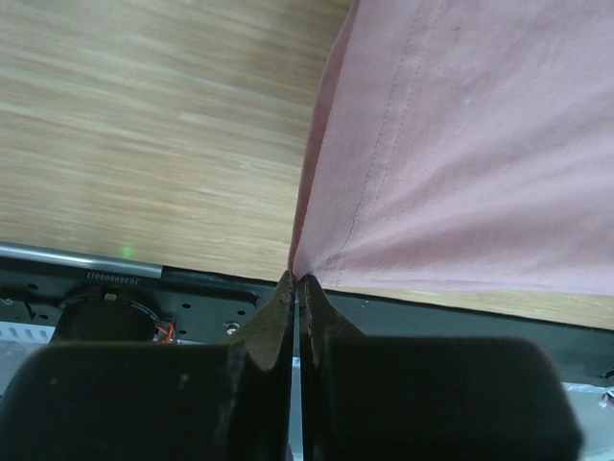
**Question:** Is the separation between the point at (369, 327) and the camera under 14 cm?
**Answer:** No.

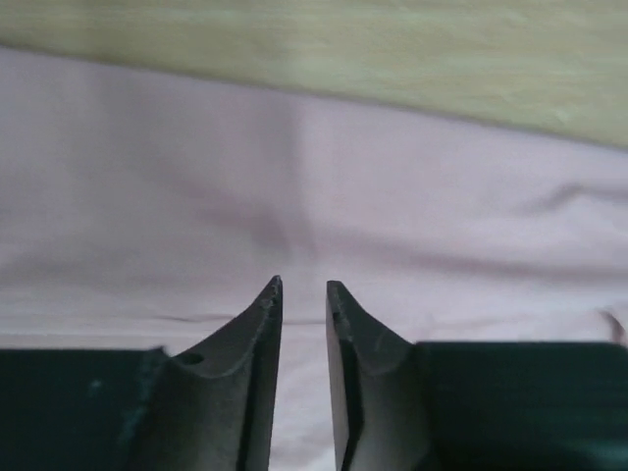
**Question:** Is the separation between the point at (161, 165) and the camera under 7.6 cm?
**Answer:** No.

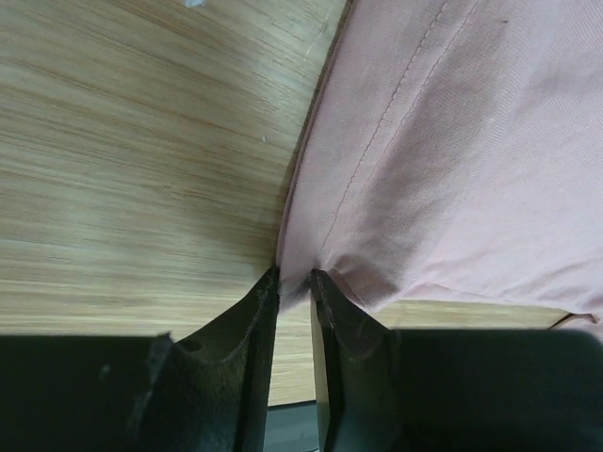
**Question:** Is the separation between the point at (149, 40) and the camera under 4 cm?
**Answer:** No.

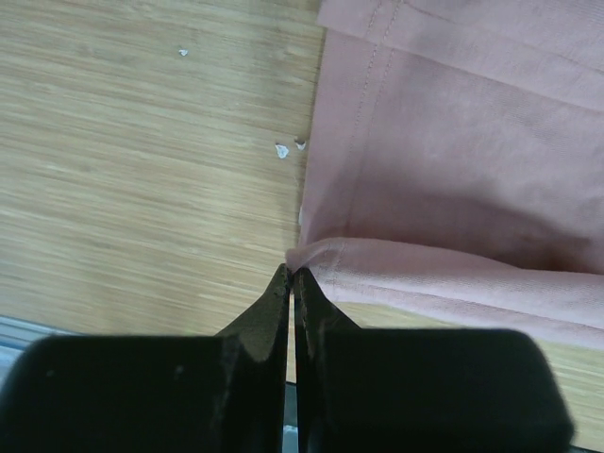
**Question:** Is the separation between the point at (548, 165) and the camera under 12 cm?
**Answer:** No.

